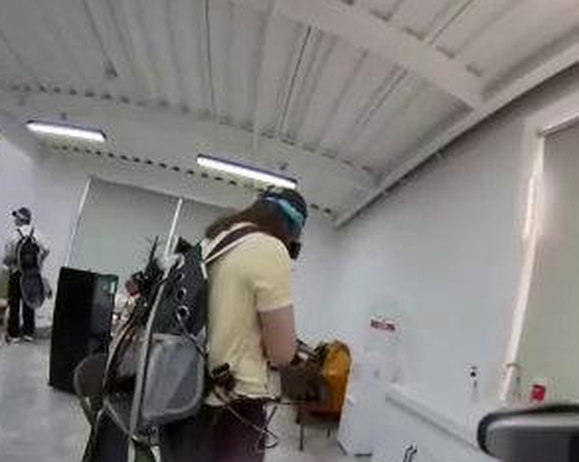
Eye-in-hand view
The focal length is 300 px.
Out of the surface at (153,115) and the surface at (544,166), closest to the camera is the surface at (544,166).
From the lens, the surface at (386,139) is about 2.87 meters away.
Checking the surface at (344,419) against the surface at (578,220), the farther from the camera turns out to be the surface at (344,419).
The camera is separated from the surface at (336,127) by 2.96 meters.
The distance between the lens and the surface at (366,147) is 3.12 meters.
